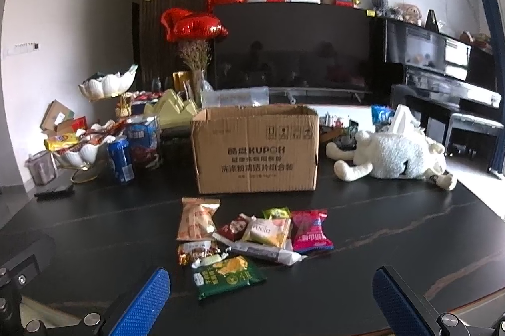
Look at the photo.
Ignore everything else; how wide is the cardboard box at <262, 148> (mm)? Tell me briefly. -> The cardboard box at <262, 148> has a width of 227 mm.
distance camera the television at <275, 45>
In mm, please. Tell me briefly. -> The range from the camera to the television at <275, 45> is 1578 mm.
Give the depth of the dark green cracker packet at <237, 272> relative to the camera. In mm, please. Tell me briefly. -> The dark green cracker packet at <237, 272> appears at a camera distance of 298 mm.
